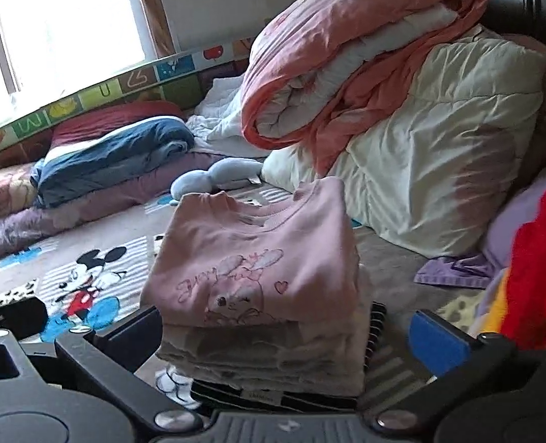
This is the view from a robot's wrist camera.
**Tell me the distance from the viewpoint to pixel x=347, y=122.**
0.657m.

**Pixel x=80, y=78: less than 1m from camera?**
Nope.

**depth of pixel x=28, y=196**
1.109m.

